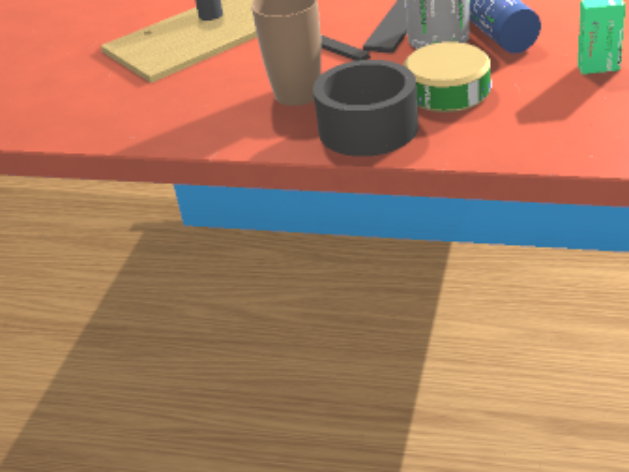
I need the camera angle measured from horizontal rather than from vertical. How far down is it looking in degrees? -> 37 degrees.
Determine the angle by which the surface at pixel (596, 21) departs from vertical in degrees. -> 0 degrees.
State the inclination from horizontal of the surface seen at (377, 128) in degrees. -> 90 degrees.
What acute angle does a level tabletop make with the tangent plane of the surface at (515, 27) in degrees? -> 89 degrees.
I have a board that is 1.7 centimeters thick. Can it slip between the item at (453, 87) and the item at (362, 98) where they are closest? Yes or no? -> No.
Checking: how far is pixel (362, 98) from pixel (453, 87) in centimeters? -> 9.2 centimeters.
